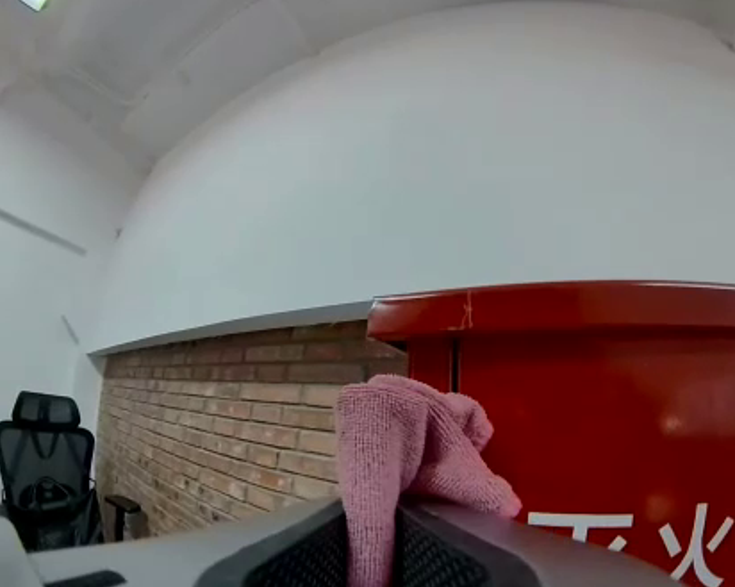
Operator: Estimate the camera's range to the surface at (x=493, y=197).
A. 29 cm
B. 49 cm
Robot: B
Operator: Say the depth of the surface at (x=325, y=582).
A. 6 cm
B. 14 cm
C. 9 cm
D. 23 cm
Robot: A
Operator: Which of the surface at (x=457, y=248) and the surface at (x=468, y=546) is at the front, depth-wise?
A. the surface at (x=468, y=546)
B. the surface at (x=457, y=248)
Robot: A
Operator: Tell me how far into the scene the surface at (x=141, y=314) sits, measured from the camera.
A. 193 cm
B. 93 cm
C. 134 cm
Robot: B
Operator: Give the depth of the surface at (x=250, y=379) relative to the camera.
A. 34 cm
B. 74 cm
C. 345 cm
D. 160 cm
Robot: B
Operator: Estimate the distance between the camera and the surface at (x=127, y=325).
A. 69 cm
B. 49 cm
C. 99 cm
D. 140 cm
Robot: C
Operator: Determine the distance from the surface at (x=493, y=197) to the surface at (x=250, y=379).
A. 51 cm
B. 115 cm
C. 77 cm
Robot: C
